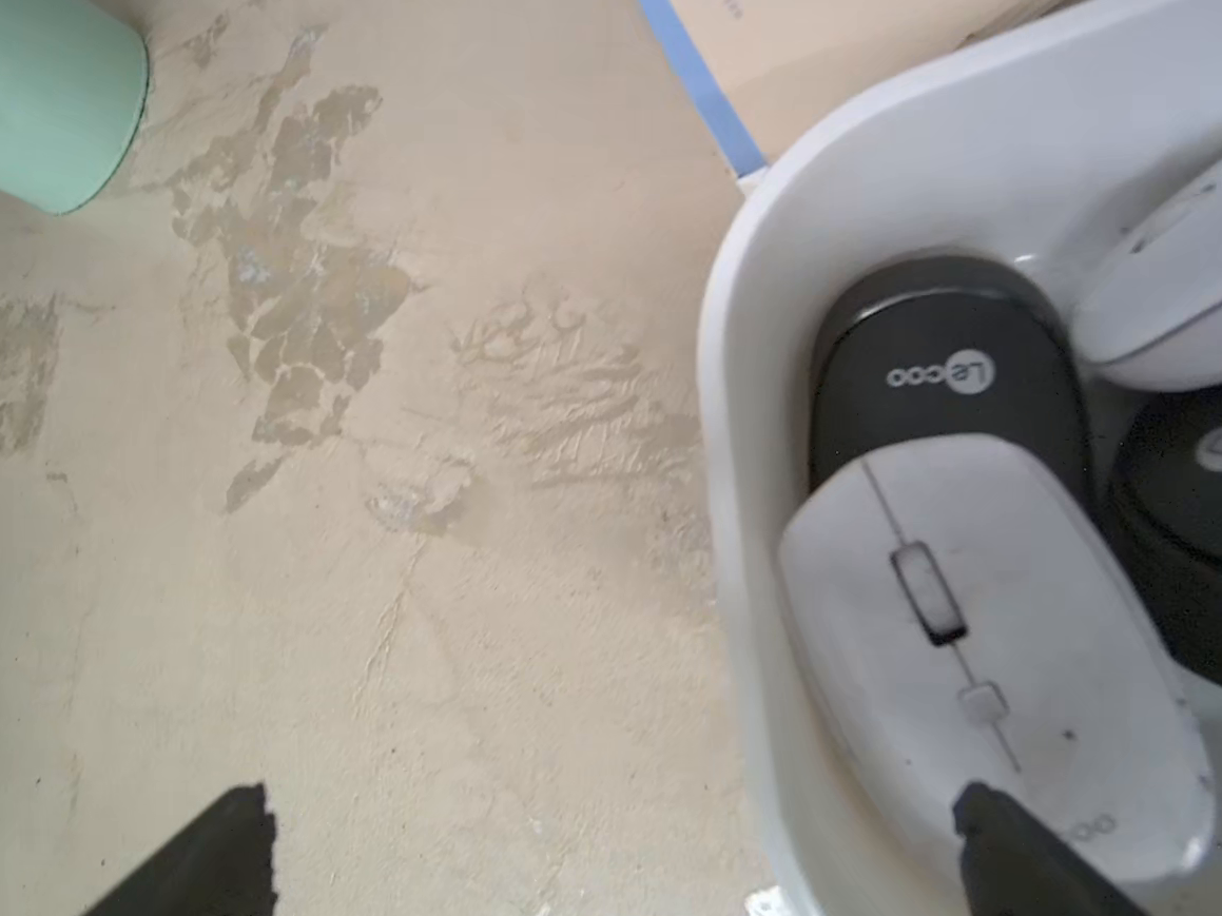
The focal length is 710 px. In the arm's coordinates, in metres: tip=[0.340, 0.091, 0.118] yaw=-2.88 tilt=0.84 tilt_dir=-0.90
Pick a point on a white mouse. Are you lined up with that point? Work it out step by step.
White mouse: at (994, 649)
Going straight down, the gripper lands at: (780, 749)
Gap right in the image ≈ 0.051 m
Gap up in the image ≈ 0.024 m
Image right, in the arm's axes = (cos(yaw), sin(yaw)) = (cos(-2.88), sin(-2.88)) = (-0.966, -0.259)
Image up, in the arm's axes = (-sin(yaw), cos(yaw)) = (0.259, -0.966)
Move = gap right × image right + gap up × image up = 0.051 × (-0.966, -0.259) + 0.024 × (0.259, -0.966) = (-0.043, -0.036) m
New position = tip + move = (0.340, 0.091) + (-0.043, -0.036) = (0.297, 0.055) m
Length of the move = √((-0.043)² + (-0.036)²) = 0.056 m
Lined up (within 0.02 m)? 0.056 ≥ 0.02, so no
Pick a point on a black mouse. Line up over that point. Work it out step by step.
Black mouse: at (945, 363)
Going straight down, the gripper lands at: (780, 749)
Gap right in the image ≈ 0.049 m
Gap up in the image ≈ 0.080 m
Image right, in the arm's axes = (cos(yaw), sin(yaw)) = (cos(-2.88), sin(-2.88)) = (-0.966, -0.259)
Image up, in the arm's axes = (-sin(yaw), cos(yaw)) = (0.259, -0.966)
Move = gap right × image right + gap up × image up = 0.049 × (-0.966, -0.259) + 0.080 × (0.259, -0.966) = (-0.027, -0.090) m
New position = tip + move = (0.340, 0.091) + (-0.027, -0.090) = (0.313, 0.001) m
Length of the move = √((-0.027)² + (-0.090)²) = 0.094 m
Lined up already (within 0.02 m)? 0.094 ≥ 0.02, so no
